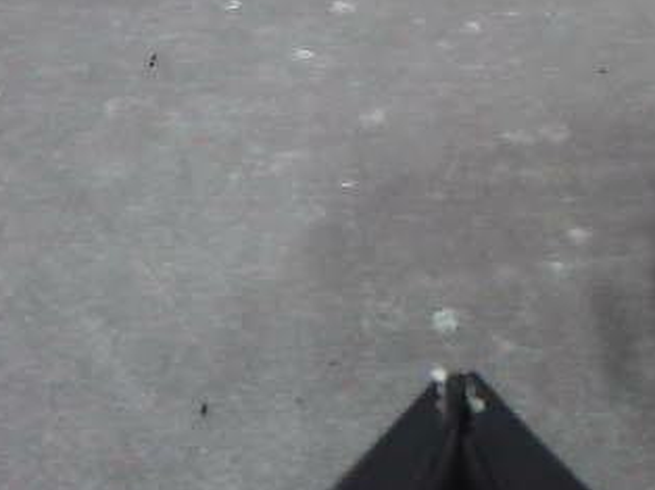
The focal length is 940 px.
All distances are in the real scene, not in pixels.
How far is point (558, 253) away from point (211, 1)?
0.311 metres

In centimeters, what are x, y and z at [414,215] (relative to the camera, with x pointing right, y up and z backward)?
(3.5, 1.2, -38.5)

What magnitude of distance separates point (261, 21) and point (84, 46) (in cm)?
9.7

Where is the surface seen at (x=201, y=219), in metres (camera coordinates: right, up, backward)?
(-0.050, 0.010, -0.388)

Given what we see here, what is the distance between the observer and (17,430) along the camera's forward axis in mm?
301

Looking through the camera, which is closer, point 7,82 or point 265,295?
point 265,295

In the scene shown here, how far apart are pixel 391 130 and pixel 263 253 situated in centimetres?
10.9

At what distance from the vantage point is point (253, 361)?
0.319 meters

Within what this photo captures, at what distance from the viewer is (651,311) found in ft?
1.073

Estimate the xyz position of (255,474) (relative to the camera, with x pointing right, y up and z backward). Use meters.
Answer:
(-0.020, -0.066, -0.280)

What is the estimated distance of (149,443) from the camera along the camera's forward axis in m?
0.293

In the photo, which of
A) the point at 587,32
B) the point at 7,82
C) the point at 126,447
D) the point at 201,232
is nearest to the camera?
the point at 126,447

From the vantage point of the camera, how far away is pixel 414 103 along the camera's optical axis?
465 mm

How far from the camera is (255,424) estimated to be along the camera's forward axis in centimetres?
29.6

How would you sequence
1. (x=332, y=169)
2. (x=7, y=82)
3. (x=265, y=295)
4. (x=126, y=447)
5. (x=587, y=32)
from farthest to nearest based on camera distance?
(x=587, y=32)
(x=7, y=82)
(x=332, y=169)
(x=265, y=295)
(x=126, y=447)

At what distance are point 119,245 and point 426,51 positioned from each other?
22.0cm

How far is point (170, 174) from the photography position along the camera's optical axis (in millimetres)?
418

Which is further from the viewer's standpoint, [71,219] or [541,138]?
[541,138]

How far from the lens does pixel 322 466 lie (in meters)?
0.281

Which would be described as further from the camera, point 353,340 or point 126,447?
point 353,340

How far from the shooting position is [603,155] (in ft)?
1.368

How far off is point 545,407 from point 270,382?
0.088 m

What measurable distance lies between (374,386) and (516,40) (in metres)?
0.286
